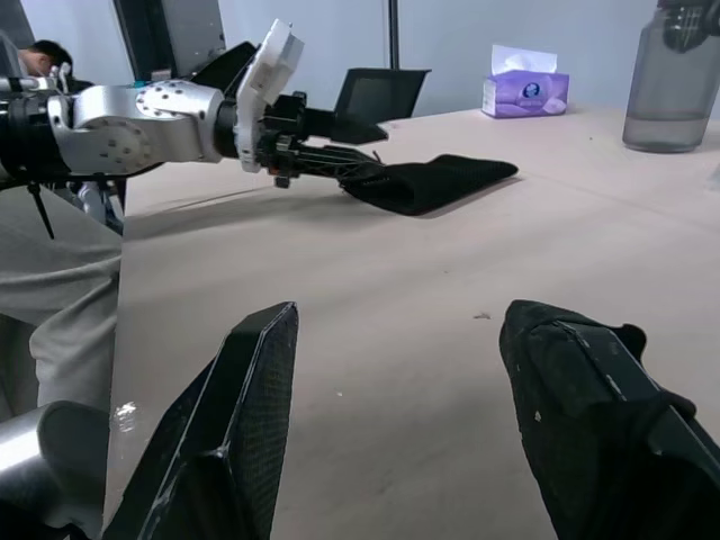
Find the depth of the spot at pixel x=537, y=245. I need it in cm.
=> 29.5 centimeters
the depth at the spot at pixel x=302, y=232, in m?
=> 0.343 meters
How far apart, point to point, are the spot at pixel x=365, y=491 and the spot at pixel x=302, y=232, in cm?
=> 22.8 centimeters
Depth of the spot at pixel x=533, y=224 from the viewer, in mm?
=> 330 millimeters
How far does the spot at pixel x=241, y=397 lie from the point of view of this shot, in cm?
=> 6.4 centimeters
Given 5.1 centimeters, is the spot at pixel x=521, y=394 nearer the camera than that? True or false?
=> false
